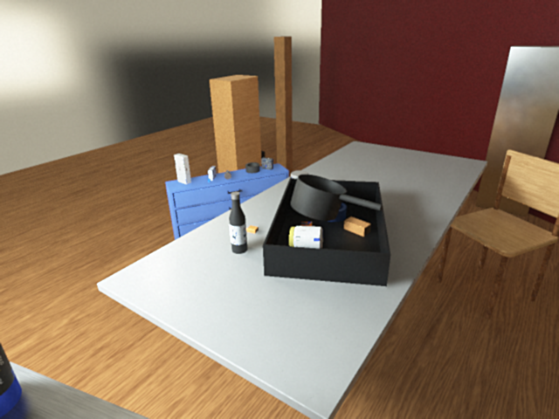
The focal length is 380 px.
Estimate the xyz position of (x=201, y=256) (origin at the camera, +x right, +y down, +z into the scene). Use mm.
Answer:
(-287, 172, 1394)

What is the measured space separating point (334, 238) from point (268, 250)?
354 mm

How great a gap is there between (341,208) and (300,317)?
67.4 cm

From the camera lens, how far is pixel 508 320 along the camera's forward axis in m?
2.185

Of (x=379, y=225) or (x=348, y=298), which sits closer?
(x=348, y=298)

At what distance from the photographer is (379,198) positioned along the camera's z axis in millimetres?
1542

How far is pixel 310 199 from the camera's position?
143.2 centimetres

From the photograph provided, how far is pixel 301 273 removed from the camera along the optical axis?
4.083 feet

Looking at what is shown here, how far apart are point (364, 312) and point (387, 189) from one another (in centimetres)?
94.2

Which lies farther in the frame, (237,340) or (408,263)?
(408,263)

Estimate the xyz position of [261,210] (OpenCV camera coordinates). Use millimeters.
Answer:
(-81, 6, 1724)

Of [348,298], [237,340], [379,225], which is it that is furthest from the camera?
[379,225]

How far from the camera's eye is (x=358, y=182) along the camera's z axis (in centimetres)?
169.9

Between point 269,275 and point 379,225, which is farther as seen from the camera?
point 379,225

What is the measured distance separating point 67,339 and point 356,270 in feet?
5.870

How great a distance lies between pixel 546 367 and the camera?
1885mm

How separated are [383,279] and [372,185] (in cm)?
59.8

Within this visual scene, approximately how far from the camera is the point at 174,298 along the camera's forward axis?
3.864ft

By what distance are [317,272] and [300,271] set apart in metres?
0.054

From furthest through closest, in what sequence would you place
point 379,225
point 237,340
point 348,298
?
point 379,225 > point 348,298 > point 237,340

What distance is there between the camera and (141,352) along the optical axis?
2.032 metres

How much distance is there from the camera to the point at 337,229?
1.549 m

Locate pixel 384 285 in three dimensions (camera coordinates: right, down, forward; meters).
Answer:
(0.336, 0.244, 1.210)
